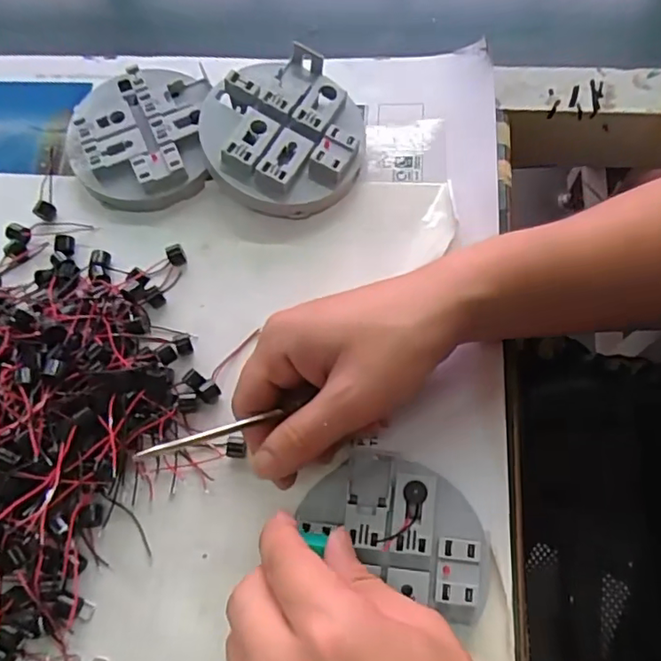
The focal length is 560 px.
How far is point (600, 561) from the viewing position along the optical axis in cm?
36.7

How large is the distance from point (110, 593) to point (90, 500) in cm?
4.9

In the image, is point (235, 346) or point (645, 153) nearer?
point (235, 346)

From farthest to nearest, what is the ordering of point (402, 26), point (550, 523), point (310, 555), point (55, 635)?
point (402, 26)
point (550, 523)
point (55, 635)
point (310, 555)

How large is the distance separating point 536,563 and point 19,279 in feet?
1.291

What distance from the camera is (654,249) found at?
29.4 centimetres

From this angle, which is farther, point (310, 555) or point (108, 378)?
point (108, 378)

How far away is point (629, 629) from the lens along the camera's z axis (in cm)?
34.0

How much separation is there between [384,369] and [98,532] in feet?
0.602

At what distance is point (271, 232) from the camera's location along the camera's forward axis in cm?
36.4

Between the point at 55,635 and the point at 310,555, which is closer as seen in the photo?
the point at 310,555

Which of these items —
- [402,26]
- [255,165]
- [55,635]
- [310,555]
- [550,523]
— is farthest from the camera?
[402,26]

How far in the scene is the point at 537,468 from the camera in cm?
44.1

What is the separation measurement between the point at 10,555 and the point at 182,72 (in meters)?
0.317

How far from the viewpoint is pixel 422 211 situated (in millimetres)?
360

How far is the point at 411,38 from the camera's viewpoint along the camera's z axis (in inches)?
46.34

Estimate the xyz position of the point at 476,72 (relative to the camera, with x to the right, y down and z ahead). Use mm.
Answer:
(100, -175, 382)

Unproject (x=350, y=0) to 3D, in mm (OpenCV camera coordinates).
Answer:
(38, -605, 1057)

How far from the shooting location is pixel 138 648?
0.943 feet

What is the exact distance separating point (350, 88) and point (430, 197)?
0.099 meters

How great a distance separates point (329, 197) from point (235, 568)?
0.223 meters

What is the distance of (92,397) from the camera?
31.4 cm

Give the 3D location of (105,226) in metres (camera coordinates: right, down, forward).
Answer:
(-0.144, -0.066, 0.375)
